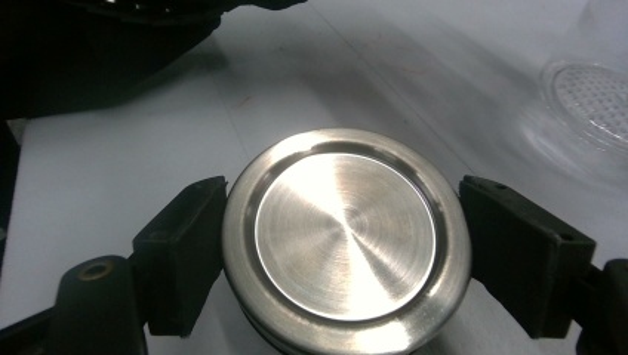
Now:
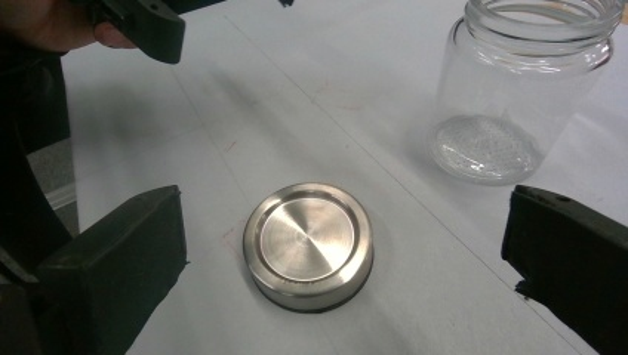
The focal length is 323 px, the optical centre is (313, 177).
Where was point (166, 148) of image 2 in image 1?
[155, 95]
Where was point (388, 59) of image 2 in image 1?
[462, 15]
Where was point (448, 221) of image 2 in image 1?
hidden
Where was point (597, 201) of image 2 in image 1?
out of view
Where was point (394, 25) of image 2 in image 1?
out of view
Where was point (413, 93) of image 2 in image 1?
[499, 61]
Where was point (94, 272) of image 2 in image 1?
on the gripper
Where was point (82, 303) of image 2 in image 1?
on the gripper
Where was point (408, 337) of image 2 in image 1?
out of view
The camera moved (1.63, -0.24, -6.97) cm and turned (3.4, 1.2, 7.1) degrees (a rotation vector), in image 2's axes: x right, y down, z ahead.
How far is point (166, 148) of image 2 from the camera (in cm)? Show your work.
Match in image 1: (155, 95)
Lens distortion: small
Without the rotation = (155, 95) rotated by (-3.4, -1.2, -7.1) degrees = (141, 135)
Shift in x = 141 - 166 = -25 px
Pixels from centre = 141 - 313 = -172 px
Depth = (focal length × move right - pixels from centre × move ahead) / shift = (323 × 1.63 - (-172) × (-6.97)) / (-25) = (526.49 - 1198.84) / (-25) = -672.35 / (-25) = 26.9 cm
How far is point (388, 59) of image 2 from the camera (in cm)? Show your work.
Match in image 1: (462, 15)
Lens distortion: small
Without the rotation = (462, 15) rotated by (-3.4, -1.2, -7.1) degrees = (431, 24)
Shift in x = 431 - 388 = 43 px
Pixels from centre = 431 - 313 = 118 px
Depth = (focal length × move right - pixels from centre × move ahead) / shift = (323 × 1.63 - 118 × (-6.97)) / 43 = (526.49 - (-822.46)) / 43 = 1348.95 / 43 = 31.4 cm
